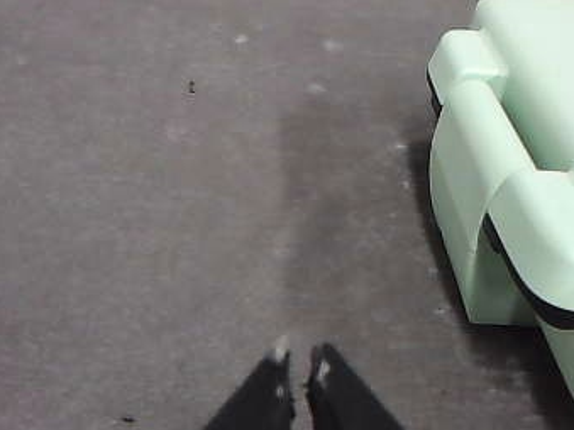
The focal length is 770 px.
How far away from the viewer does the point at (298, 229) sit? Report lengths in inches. I'd estimate 13.7 in.
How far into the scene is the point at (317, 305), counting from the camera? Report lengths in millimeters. Looks like 309 mm.
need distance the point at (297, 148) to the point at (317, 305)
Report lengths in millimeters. roughly 122 mm
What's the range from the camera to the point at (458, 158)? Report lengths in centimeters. Somewhere near 30.9 cm.
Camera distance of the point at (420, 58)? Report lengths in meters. It's roughly 0.523 m from the lens.
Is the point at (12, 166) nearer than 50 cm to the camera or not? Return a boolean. True
